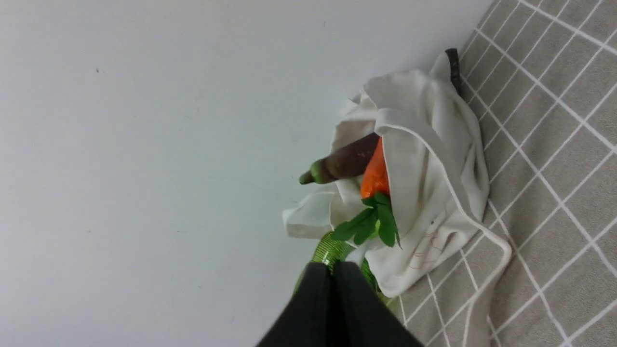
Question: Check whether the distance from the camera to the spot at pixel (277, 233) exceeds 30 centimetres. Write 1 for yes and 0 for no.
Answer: 1

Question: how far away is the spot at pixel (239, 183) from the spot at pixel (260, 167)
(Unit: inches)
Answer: I'd say 1.6 inches.

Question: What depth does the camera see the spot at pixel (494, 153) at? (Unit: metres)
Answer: The camera is 0.421 metres from the spot at pixel (494, 153).

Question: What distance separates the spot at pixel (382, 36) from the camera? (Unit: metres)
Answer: The camera is 0.515 metres from the spot at pixel (382, 36).

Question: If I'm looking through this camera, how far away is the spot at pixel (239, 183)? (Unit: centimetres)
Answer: Around 61.0 centimetres.

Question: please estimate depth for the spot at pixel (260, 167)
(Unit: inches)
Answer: Approximately 23.6 inches.

